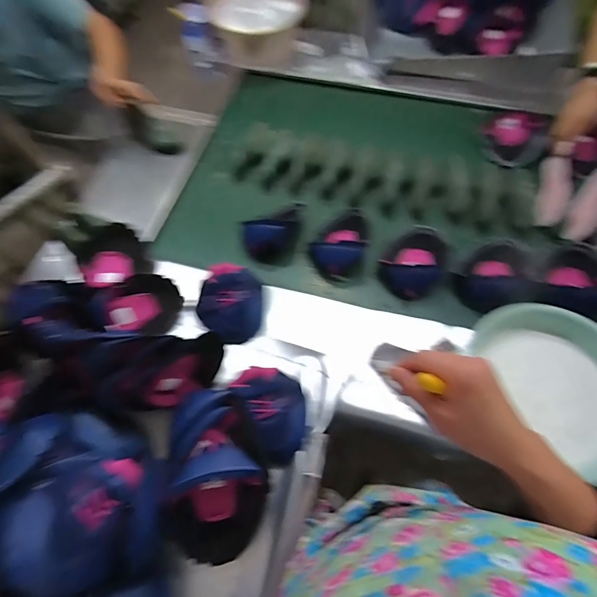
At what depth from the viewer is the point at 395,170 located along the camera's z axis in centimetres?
96.2

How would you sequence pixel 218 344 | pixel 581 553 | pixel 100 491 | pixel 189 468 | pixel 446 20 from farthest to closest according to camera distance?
pixel 446 20 → pixel 218 344 → pixel 189 468 → pixel 100 491 → pixel 581 553

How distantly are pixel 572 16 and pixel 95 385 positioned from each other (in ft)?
4.742

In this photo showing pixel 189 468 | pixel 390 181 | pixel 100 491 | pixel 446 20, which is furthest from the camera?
pixel 446 20

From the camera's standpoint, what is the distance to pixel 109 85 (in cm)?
96.3

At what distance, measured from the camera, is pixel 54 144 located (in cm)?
105.5

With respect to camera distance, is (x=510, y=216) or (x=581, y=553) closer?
(x=581, y=553)

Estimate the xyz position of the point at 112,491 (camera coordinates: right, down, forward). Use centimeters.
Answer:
(-27.9, 29.0, 55.5)

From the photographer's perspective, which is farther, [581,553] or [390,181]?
[390,181]

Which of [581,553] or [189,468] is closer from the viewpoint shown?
[581,553]

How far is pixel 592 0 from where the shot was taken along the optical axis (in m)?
0.913

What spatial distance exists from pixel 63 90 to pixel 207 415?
3.784 feet

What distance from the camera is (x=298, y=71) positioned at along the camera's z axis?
1.226m

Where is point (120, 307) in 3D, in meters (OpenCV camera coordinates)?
(-0.384, 0.019, 0.795)

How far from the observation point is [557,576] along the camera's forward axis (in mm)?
208

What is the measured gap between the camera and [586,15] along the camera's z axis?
92.6 centimetres

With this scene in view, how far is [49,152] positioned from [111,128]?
0.242 m

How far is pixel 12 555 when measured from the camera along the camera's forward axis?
448 mm

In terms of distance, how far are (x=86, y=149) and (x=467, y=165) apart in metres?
1.066

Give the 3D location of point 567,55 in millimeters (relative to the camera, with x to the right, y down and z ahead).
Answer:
(714, -645, 980)

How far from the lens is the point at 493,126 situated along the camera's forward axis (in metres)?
1.087

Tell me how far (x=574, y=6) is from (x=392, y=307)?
930 millimetres

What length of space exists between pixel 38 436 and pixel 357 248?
0.702 m
